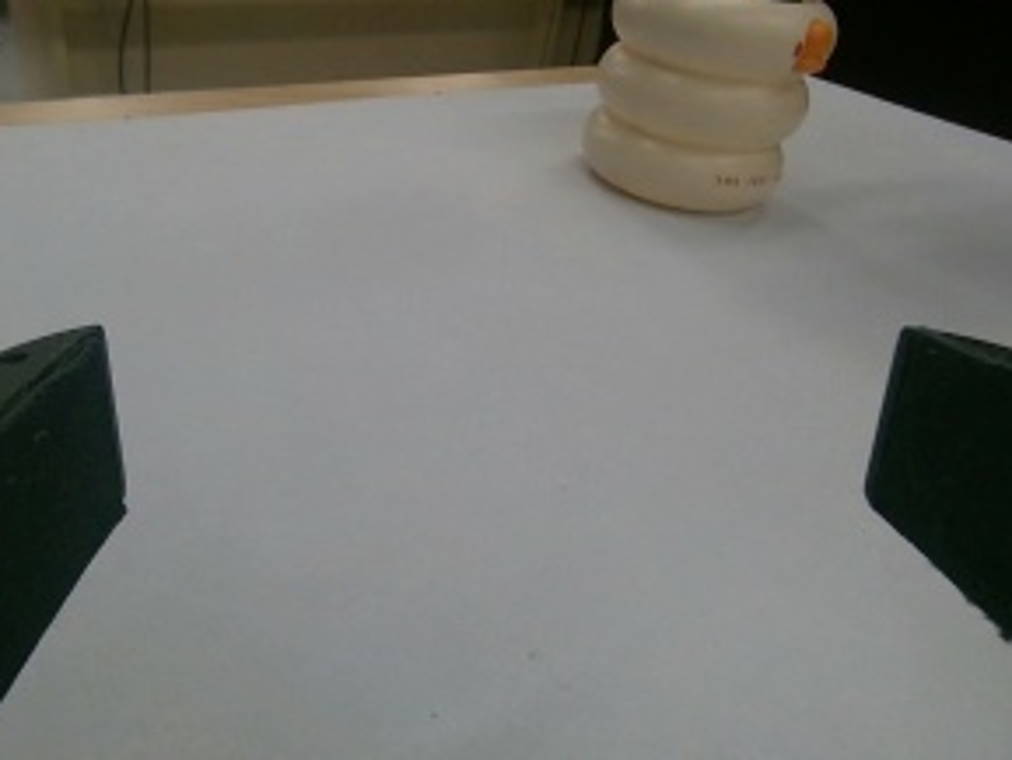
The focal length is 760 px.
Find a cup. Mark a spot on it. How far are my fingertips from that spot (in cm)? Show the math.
Where the fingertips would meet: pixel (481, 353), depth ≈ 11.2 cm
Cup: pixel (716, 54), depth ≈ 33.5 cm
Forward = object depth − fingertip depth = 33.5 − 11.2 = 22.3 cm
Right of the fingertips ≈ 12.4 cm
Down from the fingertips ≈ -12.9 cm
Straight-line distance = √(forward² + right² + down²) = √(22.3² + 12.4² + (-12.9)²) = 28.6 cm
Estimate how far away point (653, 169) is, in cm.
37.0
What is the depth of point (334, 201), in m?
0.345
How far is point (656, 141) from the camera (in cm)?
36.7
